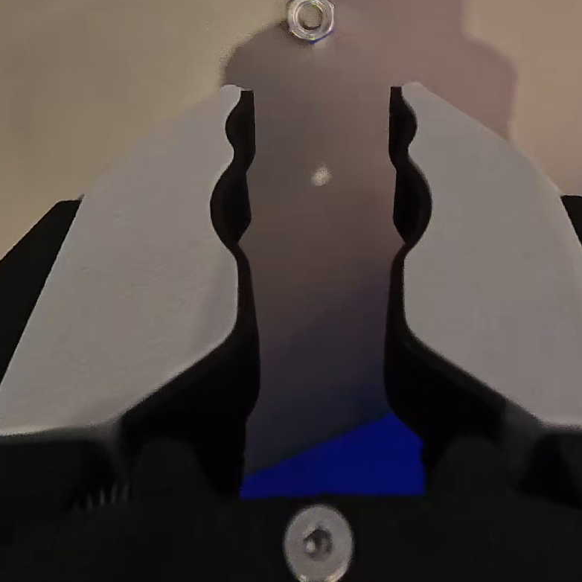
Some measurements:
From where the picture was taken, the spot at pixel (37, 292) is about 8.4 centimetres away.
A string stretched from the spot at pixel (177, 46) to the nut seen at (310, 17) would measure 4.9 centimetres.
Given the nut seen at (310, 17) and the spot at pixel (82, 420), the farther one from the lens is the nut seen at (310, 17).
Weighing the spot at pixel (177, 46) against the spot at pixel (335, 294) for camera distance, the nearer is the spot at pixel (177, 46).
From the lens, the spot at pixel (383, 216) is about 22.1 centimetres away.
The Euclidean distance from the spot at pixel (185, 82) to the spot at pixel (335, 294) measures 9.7 centimetres.
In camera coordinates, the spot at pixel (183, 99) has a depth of 20.9 centimetres.
